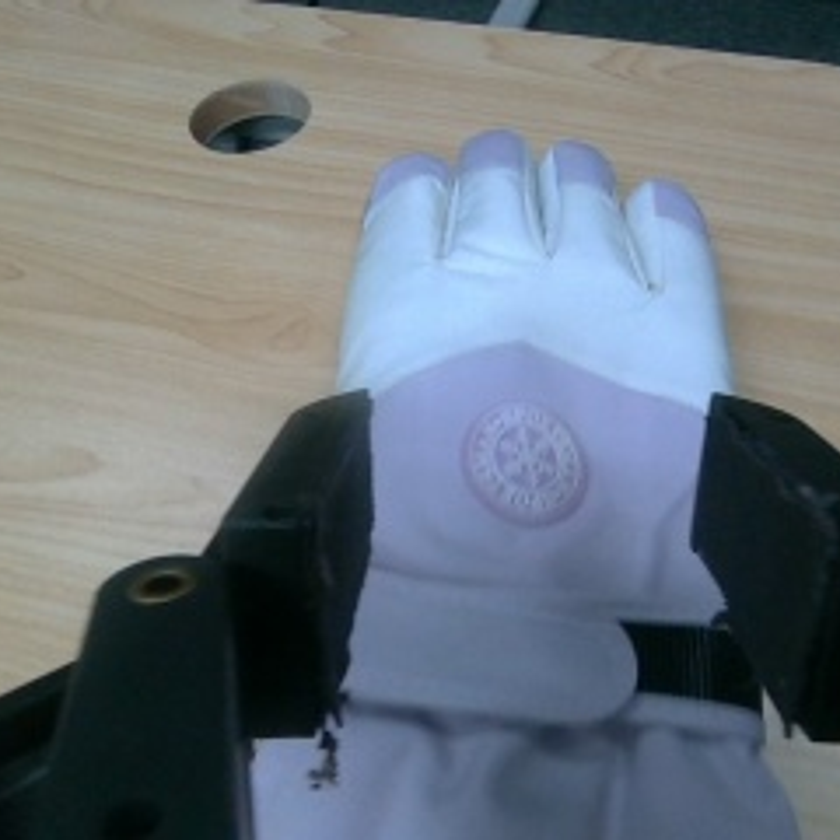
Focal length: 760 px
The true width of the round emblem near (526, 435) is 1.1in.
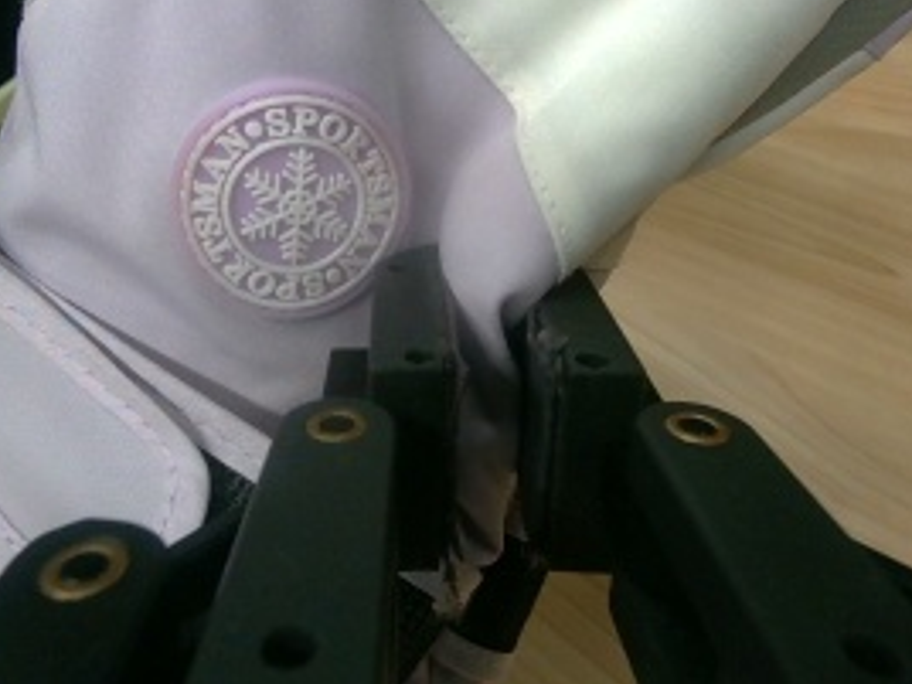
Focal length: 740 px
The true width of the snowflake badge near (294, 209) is 1.1in.
